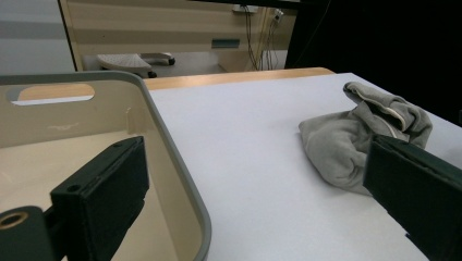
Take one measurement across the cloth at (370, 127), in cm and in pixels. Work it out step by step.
Actual size ≈ 13.0 cm
Edges: (319, 173), (404, 98)
Size in the image = √((404 − 319)² + (173 − 98)²) = 113 px
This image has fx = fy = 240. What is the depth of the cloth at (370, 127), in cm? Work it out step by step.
Distance from the camera = focal length × actual size / size in the image = 240 × 13.0 / 113 = 27.6 cm
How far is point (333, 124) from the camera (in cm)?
31.4
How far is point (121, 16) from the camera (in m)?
1.246
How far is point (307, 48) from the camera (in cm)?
149.0
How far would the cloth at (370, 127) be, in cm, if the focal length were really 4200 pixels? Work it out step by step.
Distance from the camera = focal length × actual size / size in the image = 4200 × 13.0 / 113 = 483.2 cm
